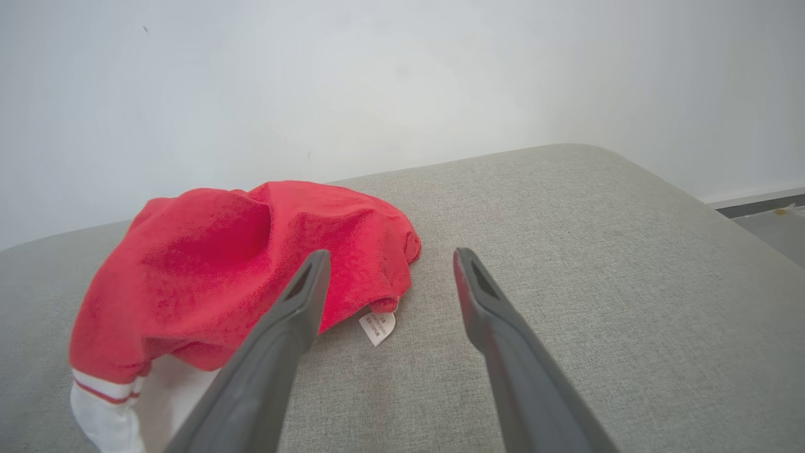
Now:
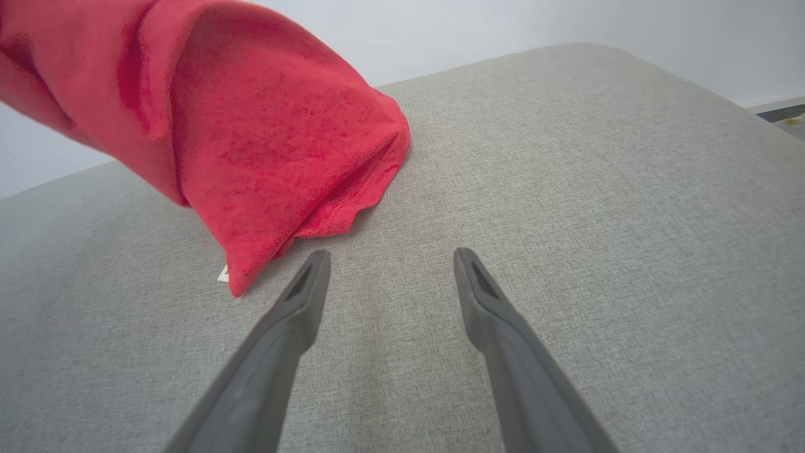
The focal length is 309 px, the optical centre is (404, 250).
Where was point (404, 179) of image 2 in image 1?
[416, 276]
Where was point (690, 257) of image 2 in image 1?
[683, 380]
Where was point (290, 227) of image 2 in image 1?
hidden
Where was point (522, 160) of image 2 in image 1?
[525, 266]
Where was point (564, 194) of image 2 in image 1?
[564, 305]
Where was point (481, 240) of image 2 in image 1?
hidden
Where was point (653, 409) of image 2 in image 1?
out of view
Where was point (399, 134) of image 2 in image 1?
[413, 235]
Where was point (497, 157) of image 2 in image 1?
[503, 261]
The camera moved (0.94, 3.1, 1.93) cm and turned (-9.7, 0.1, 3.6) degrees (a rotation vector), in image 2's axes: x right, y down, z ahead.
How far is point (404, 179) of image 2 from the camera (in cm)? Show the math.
In image 1: (416, 276)
Lens distortion: small
Corrected for the turn = (416, 276) rotated by (9.7, -0.1, -3.6) degrees = (415, 223)
Disparity in y = 223 - 179 = 44 px
Pixels from centre = 223 - 250 = -27 px
Depth = (focal length × move down - pixels from centre × move ahead) / disparity = (309 × 3.1 - (-27) × 1.93) / 44 = (957.9 - (-52.11)) / 44 = 1010.01 / 44 = 23.0 cm
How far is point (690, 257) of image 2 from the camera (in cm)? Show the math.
In image 1: (683, 380)
Lens distortion: too large to triangulate
Depth ≈ 16.1 cm
